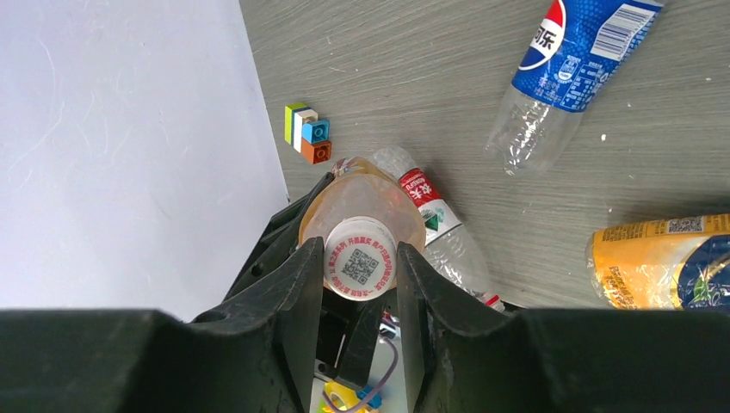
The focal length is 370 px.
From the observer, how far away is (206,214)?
75.0 cm

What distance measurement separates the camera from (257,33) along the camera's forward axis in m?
0.649

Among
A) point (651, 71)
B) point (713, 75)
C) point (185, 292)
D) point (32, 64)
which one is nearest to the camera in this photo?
point (713, 75)

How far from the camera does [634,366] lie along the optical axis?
31 mm

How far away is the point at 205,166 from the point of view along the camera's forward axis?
0.739 meters

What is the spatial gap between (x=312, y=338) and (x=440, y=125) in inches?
13.39

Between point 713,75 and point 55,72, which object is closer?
point 713,75

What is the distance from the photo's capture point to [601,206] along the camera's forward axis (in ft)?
1.035

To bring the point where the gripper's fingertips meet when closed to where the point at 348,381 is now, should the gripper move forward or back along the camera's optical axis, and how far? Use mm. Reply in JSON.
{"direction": "forward", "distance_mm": 96}

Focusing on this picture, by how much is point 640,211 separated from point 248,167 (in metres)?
0.695

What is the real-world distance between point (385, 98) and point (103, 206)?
525 millimetres

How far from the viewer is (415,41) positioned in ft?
1.325

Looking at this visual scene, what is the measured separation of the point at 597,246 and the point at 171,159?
2.287 feet

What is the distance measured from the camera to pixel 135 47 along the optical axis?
639 mm

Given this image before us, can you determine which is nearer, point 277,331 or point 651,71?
point 277,331

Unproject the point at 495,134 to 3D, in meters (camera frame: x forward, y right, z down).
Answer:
(0.300, 0.103, -0.059)

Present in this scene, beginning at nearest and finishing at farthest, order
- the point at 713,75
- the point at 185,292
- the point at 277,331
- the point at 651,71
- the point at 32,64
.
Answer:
the point at 277,331, the point at 713,75, the point at 651,71, the point at 32,64, the point at 185,292

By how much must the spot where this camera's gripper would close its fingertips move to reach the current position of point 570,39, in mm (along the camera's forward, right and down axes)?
(93, 137, -128)

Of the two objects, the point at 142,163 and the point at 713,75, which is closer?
the point at 713,75

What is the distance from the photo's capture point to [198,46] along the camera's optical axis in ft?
2.311

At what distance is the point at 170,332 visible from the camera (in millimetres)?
40

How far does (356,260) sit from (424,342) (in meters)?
0.058

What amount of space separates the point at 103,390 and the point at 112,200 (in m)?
0.746

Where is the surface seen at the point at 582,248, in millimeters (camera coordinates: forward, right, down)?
(339, 197, 37)

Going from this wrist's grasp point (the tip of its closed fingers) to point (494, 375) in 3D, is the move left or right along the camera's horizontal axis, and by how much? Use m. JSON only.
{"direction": "right", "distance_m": 0.020}

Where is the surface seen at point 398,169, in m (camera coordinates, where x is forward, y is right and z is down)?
(0.427, 0.035, -0.044)

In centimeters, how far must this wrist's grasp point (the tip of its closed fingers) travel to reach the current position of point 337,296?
15.3
